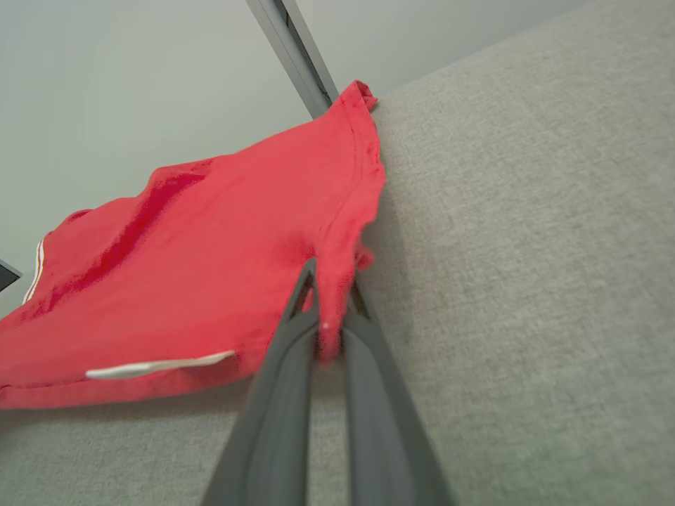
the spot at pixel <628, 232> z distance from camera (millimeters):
123
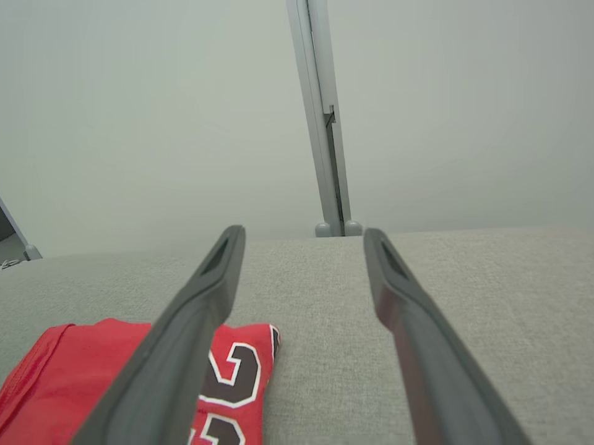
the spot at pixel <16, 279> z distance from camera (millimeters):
497
